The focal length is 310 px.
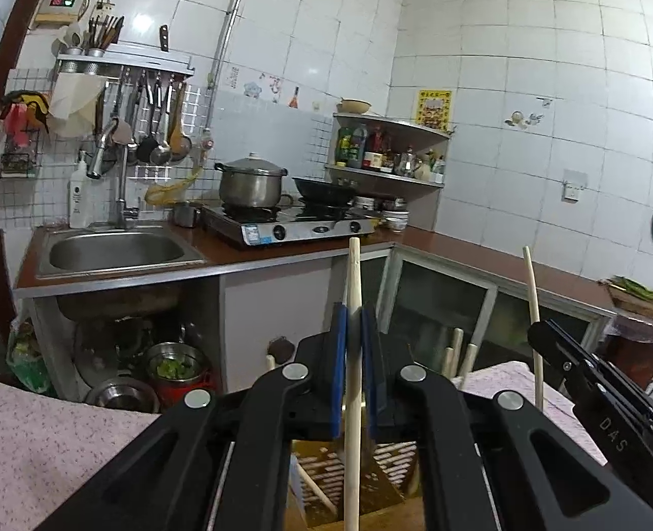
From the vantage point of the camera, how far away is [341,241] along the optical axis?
1294 millimetres

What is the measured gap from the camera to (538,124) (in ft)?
4.456

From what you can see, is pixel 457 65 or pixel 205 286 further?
pixel 457 65

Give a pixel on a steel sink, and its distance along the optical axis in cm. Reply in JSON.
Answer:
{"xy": [114, 250], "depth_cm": 84.2}

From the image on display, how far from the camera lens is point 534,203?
57.75 inches

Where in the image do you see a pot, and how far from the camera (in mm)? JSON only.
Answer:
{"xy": [251, 186], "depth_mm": 1077}

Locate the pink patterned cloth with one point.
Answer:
(24, 444)

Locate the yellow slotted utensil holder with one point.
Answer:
(384, 470)

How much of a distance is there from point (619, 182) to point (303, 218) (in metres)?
1.681

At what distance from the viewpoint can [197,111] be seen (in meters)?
1.161

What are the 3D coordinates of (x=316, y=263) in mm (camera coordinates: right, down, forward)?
(-39, -9, 1260)

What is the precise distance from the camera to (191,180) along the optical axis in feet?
4.028

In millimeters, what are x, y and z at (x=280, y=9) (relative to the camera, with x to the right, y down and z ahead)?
(-270, -1297, 1203)

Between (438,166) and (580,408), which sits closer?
(580,408)

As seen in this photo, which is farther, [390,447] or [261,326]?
[261,326]

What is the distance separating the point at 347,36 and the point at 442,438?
6.851ft

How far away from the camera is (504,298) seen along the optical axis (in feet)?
3.870

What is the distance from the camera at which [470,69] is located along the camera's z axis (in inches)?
61.33

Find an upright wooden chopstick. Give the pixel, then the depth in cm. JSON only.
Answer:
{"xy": [353, 277], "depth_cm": 13.4}

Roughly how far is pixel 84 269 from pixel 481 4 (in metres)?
2.541

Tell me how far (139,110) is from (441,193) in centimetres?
173.2

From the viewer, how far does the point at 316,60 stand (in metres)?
1.490
